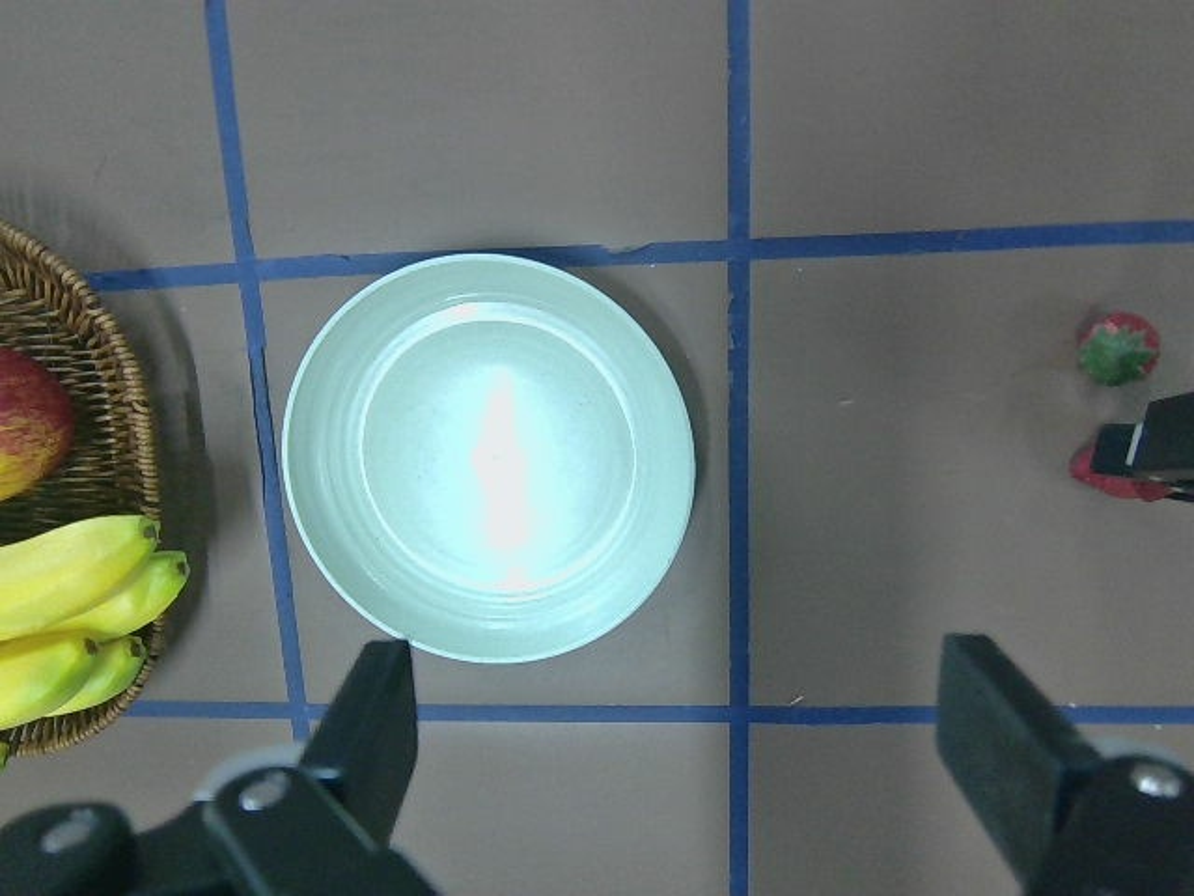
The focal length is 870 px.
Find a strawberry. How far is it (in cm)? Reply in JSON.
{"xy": [1122, 344], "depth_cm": 37.5}
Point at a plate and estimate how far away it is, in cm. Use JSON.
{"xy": [487, 434], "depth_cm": 42.8}
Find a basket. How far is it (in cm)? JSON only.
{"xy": [56, 322], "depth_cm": 43.3}
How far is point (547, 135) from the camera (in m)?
0.402
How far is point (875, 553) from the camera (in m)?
0.430
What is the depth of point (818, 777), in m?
0.458
